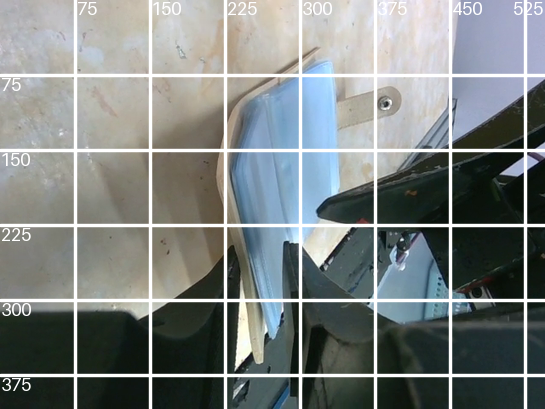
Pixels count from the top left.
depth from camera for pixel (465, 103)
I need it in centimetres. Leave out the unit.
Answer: 67.9
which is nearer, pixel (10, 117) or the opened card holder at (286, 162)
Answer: pixel (10, 117)
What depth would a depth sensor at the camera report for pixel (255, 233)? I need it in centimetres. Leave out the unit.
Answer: 15.6
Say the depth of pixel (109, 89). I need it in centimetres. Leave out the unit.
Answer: 11.9
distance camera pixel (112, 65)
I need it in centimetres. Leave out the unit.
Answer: 11.8
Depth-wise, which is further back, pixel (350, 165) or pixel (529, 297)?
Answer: pixel (350, 165)
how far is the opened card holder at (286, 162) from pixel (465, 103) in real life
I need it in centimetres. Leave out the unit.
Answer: 61.9
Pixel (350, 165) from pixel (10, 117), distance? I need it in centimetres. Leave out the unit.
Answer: 25.3
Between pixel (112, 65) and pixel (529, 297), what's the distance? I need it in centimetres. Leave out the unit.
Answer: 20.4
